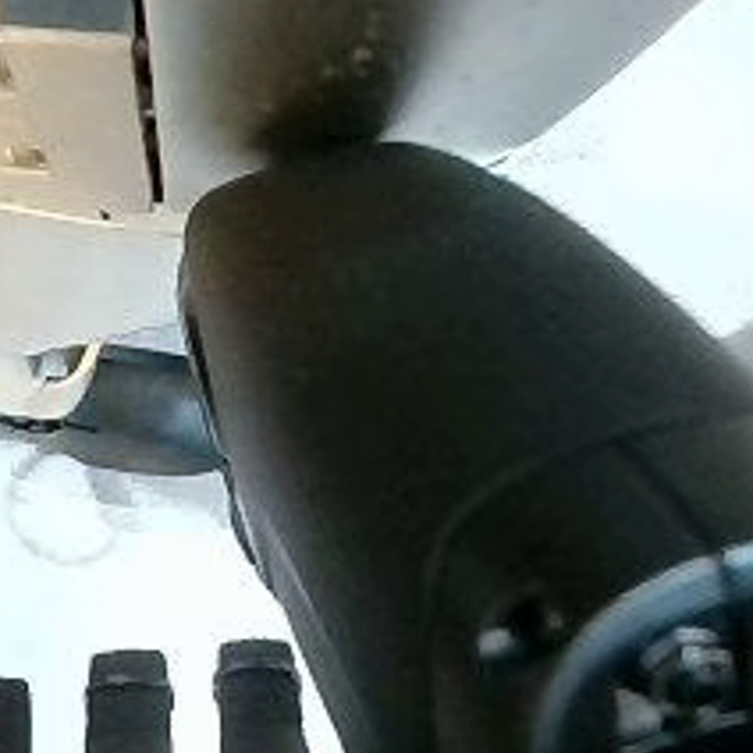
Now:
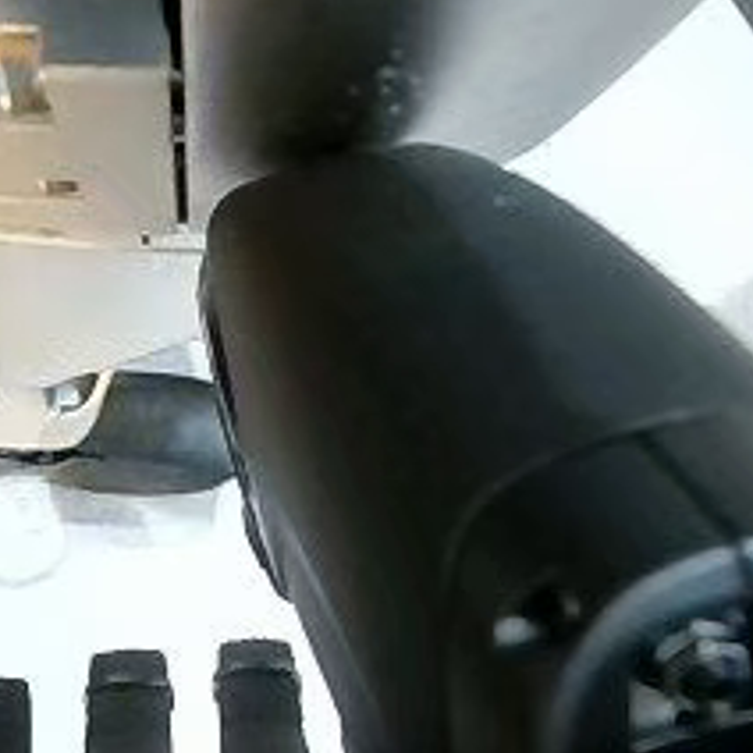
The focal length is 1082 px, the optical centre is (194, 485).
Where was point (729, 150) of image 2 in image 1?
out of view
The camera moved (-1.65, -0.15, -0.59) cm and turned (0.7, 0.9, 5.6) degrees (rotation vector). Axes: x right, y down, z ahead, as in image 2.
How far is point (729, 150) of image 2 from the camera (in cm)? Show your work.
In image 1: out of view, so can't triangulate
Depth by eye ≈ 77.2 cm
